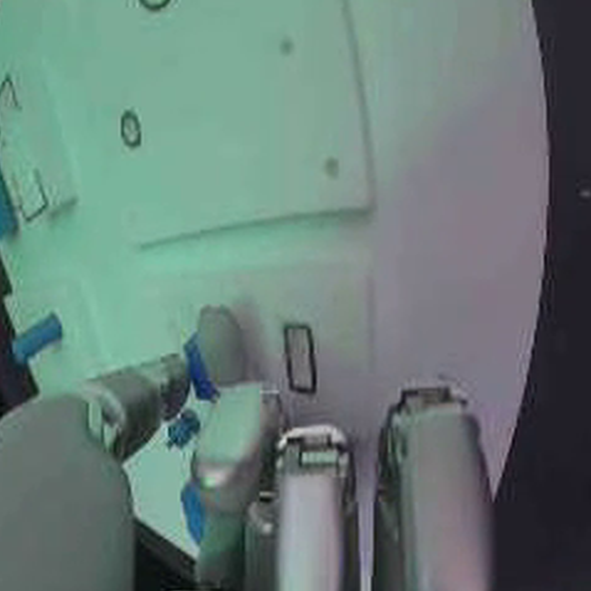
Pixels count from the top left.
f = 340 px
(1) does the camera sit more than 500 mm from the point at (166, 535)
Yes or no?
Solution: no
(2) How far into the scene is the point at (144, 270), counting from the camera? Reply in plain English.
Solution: The distance from the camera to the point at (144, 270) comes out to 157 mm.
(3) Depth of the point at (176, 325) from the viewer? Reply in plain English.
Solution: The point at (176, 325) has a depth from the camera of 153 mm.
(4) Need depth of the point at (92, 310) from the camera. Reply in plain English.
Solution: In camera coordinates, the point at (92, 310) has a depth of 187 mm.
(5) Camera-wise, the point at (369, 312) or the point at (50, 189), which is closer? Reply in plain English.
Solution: From the camera's viewpoint, the closer of the point at (369, 312) and the point at (50, 189) is the point at (369, 312).
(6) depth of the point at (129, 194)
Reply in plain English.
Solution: The camera sees the point at (129, 194) at a depth of 140 mm.
